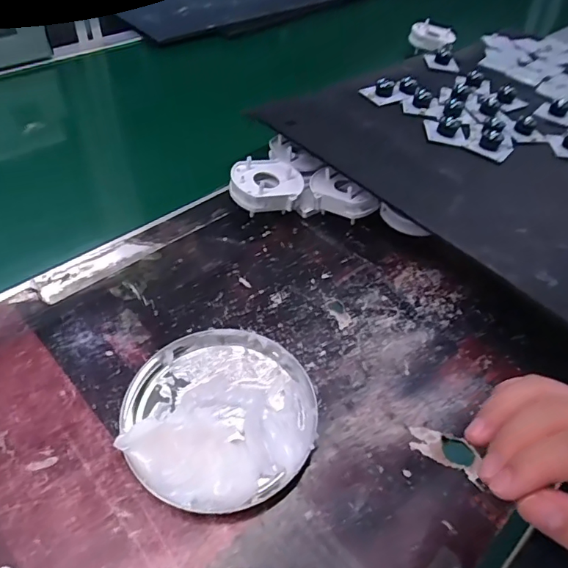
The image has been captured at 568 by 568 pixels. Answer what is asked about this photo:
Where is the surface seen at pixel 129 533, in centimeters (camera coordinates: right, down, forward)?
(-9.1, 14.6, 27.5)

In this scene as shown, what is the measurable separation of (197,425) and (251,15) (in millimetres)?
744

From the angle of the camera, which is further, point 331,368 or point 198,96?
point 198,96

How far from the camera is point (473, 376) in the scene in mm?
360

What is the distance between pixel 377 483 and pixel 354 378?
78 mm

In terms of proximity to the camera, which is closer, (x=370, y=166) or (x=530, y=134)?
(x=370, y=166)

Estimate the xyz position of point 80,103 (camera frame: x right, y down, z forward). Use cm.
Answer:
(-35.1, -31.1, 80.7)

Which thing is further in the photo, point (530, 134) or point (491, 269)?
point (530, 134)

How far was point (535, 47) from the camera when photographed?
755 mm

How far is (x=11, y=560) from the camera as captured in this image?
10.29 inches

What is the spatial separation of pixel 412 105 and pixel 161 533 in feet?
1.62

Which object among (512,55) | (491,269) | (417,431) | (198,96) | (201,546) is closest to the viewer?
(201,546)

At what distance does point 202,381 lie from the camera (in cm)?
34.2

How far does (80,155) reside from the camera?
1.00m

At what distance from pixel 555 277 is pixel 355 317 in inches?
6.23

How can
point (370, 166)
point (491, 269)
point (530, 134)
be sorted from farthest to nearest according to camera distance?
point (530, 134)
point (370, 166)
point (491, 269)

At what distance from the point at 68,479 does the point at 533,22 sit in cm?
262.8

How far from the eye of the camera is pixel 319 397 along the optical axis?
341mm

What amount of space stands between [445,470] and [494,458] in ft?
0.39

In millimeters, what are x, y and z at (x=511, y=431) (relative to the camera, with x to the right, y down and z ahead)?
(101, 66, 209)

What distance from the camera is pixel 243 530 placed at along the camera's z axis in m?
0.28

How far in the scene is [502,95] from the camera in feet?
1.87

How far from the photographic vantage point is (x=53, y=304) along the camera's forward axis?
1.253ft
